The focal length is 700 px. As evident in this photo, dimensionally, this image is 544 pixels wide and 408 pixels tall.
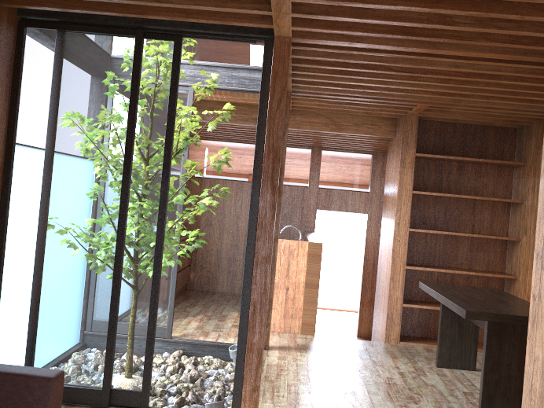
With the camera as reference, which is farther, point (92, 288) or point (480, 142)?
point (480, 142)

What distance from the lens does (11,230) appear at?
420 cm

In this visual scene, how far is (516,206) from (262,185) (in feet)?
13.2

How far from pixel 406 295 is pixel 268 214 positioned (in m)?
3.69

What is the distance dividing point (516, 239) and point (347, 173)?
306 centimetres

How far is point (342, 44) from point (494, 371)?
7.87 ft

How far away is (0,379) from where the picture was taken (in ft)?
9.99

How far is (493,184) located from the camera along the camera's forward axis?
736cm

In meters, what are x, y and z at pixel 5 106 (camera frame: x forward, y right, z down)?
(4.12, -1.59, -0.58)

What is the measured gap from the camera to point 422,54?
14.2 feet

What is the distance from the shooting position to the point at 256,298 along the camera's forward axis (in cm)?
412

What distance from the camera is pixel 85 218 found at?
418cm

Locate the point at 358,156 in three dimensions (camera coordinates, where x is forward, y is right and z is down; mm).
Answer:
(9575, 1194, -661)

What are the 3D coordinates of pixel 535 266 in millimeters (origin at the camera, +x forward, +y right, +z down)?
(4157, 1564, 372)

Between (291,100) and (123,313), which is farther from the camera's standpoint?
(291,100)

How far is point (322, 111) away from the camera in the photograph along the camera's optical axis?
23.8 ft

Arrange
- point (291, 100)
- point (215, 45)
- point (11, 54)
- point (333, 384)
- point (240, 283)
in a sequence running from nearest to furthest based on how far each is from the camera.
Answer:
1. point (11, 54)
2. point (333, 384)
3. point (215, 45)
4. point (291, 100)
5. point (240, 283)

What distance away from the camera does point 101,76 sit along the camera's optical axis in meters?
4.18

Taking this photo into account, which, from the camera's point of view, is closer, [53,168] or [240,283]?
[53,168]

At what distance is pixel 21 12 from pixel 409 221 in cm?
426

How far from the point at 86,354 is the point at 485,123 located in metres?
4.81

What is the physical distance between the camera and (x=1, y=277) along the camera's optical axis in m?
4.20

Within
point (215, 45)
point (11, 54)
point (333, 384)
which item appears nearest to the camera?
point (11, 54)
